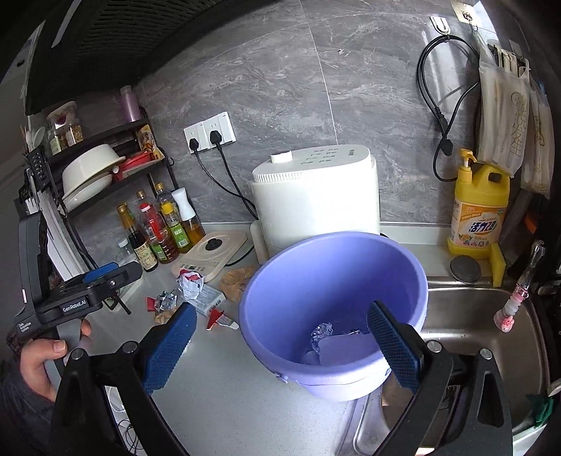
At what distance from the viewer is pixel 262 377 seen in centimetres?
29.1

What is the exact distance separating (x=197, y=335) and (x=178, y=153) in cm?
56.2

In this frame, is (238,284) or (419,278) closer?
(419,278)

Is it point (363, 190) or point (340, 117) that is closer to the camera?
point (363, 190)

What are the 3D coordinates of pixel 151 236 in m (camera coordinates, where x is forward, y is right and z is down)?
(0.626, -0.431, -0.013)

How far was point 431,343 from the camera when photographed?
0.064m

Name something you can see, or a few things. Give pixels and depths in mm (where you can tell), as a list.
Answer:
- white air fryer [315,196]: 275 mm
- purple bucket [332,280]: 307 mm
- sink [473,337]

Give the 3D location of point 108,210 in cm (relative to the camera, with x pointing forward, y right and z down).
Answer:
(58.0, -61.3, -10.6)

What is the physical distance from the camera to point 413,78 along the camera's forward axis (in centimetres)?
27.9

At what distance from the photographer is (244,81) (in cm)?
41.9

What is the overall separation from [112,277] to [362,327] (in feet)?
1.081

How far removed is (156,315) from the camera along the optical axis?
423 millimetres

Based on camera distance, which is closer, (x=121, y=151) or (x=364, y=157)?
(x=364, y=157)

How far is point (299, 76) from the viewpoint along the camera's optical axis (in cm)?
37.3

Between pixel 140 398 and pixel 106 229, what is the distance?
0.794 meters

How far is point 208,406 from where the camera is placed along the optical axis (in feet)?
0.831

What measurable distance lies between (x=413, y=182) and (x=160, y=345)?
518mm

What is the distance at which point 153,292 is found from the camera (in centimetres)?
54.6
